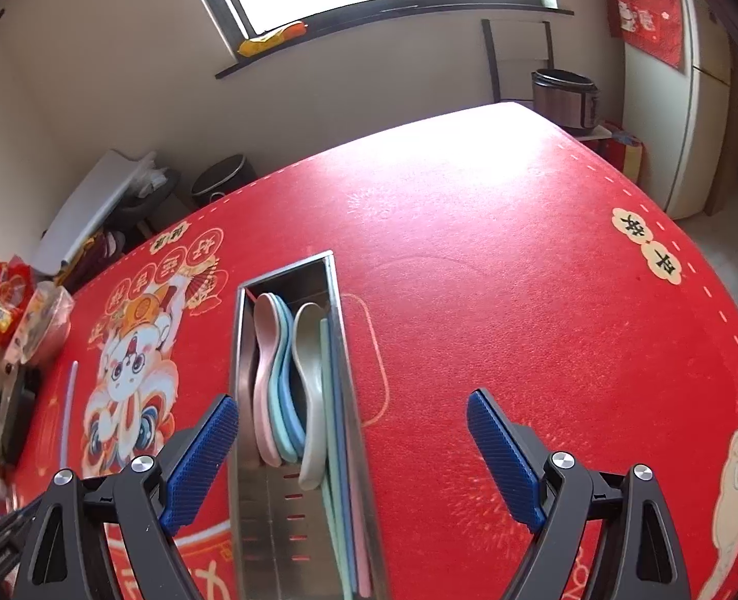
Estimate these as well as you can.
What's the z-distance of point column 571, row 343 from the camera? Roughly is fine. 21 cm
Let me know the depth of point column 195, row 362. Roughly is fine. 30 cm
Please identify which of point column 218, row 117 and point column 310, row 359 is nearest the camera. point column 310, row 359
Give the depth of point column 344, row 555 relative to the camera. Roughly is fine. 15 cm
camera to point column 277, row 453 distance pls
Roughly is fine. 20 cm
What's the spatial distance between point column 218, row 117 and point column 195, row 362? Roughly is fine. 107 cm
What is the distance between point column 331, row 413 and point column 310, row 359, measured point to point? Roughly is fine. 5 cm
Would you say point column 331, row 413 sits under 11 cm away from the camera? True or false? false
